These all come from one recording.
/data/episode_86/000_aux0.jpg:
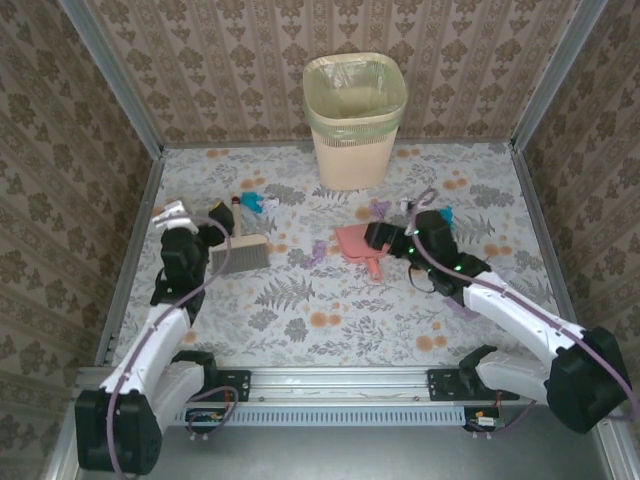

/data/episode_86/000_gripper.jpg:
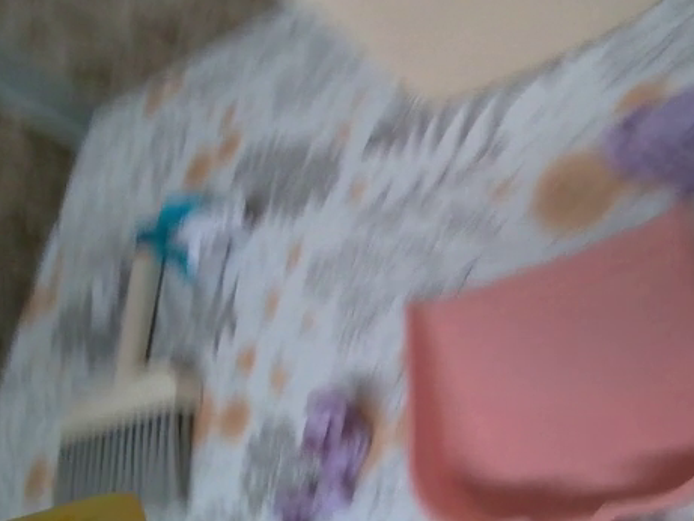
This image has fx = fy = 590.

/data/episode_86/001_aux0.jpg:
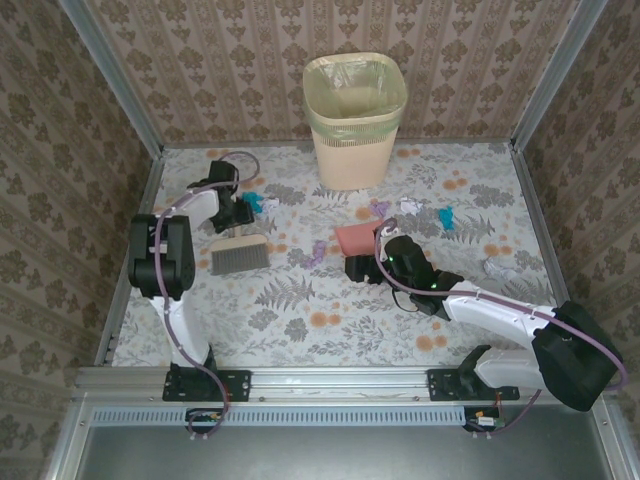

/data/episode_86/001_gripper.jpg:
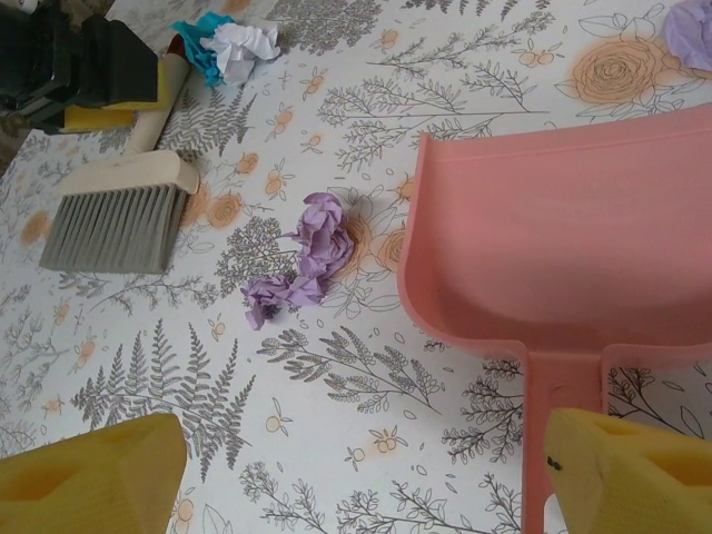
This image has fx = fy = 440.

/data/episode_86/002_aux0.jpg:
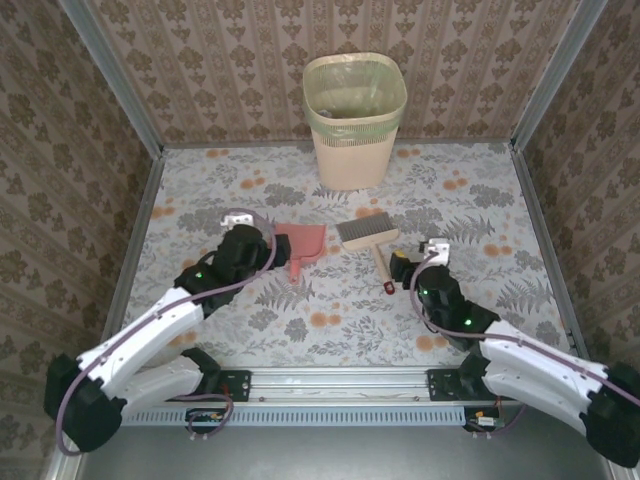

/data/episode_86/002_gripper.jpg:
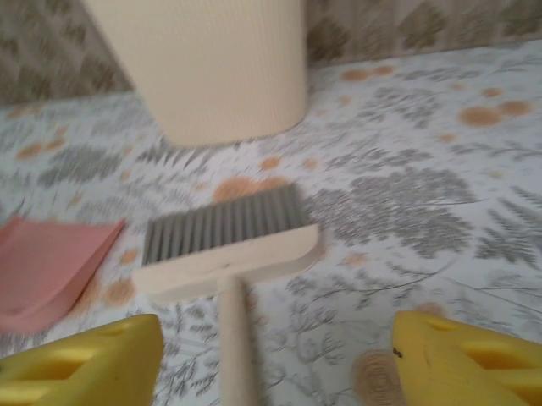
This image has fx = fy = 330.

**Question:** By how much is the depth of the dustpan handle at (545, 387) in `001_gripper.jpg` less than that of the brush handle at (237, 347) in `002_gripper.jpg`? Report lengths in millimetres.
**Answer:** 78

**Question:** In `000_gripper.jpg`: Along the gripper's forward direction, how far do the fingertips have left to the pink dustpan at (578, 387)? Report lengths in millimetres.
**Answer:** 147

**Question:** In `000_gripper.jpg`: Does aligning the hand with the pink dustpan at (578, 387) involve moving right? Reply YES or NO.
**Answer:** YES

